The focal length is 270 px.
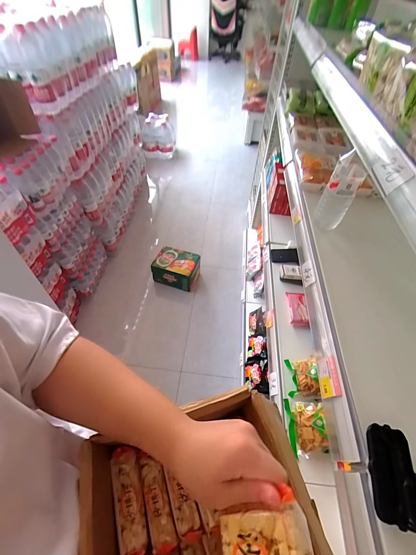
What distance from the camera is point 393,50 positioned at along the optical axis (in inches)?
14.82

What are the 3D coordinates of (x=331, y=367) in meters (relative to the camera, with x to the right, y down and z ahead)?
(0.221, 0.160, 0.475)

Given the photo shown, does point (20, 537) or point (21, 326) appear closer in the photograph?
point (20, 537)

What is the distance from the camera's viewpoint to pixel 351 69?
55.2 cm

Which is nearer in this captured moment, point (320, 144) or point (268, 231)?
point (320, 144)

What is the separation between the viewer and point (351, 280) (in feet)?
2.11

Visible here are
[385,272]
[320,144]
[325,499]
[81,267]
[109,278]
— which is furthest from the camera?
[109,278]

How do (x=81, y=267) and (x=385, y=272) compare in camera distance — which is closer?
(x=385, y=272)

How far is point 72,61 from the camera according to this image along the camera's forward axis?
1.20 meters

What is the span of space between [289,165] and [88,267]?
4.359 ft

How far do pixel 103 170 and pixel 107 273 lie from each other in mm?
676

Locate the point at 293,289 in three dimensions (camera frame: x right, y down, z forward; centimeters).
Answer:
(33.2, 4.7, 102.9)

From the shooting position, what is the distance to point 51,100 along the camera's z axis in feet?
3.73

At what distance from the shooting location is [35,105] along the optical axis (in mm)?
1132

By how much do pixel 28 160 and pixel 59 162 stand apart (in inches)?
6.31

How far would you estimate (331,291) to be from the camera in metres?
0.67

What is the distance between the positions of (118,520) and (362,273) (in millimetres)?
646

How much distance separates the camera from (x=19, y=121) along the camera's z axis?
3.597 ft

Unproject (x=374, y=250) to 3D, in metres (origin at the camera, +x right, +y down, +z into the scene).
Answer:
(0.373, -0.060, 0.594)

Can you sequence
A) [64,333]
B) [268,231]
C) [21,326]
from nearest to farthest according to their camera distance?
[21,326] < [64,333] < [268,231]

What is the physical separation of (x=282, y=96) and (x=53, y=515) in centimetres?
160.2

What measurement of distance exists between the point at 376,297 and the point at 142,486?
601mm

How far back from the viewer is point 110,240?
72.15 inches
